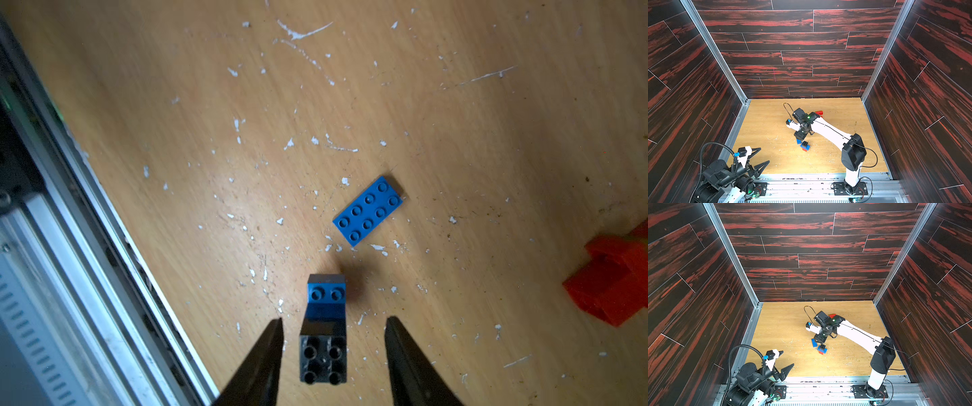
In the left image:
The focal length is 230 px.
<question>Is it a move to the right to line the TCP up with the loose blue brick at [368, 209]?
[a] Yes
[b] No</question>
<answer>a</answer>
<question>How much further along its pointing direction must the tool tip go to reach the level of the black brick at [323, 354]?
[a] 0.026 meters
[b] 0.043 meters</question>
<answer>a</answer>
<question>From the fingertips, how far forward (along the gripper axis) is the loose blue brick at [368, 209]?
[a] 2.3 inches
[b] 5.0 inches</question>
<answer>b</answer>
